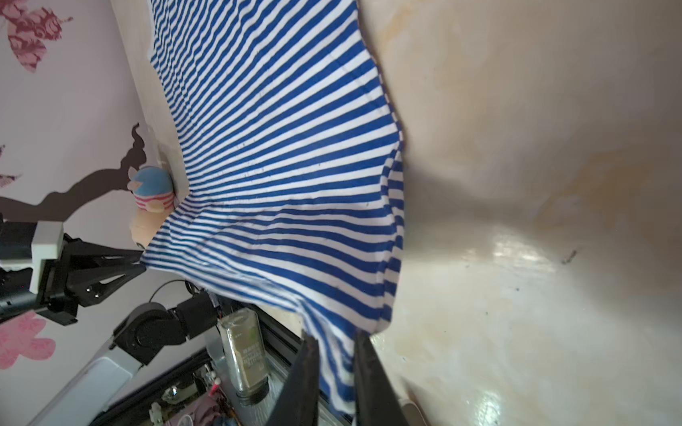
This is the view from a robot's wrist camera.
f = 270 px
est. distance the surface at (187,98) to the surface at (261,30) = 19 cm.
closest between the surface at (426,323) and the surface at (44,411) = The surface at (426,323).
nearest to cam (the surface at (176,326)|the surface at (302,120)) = The surface at (302,120).
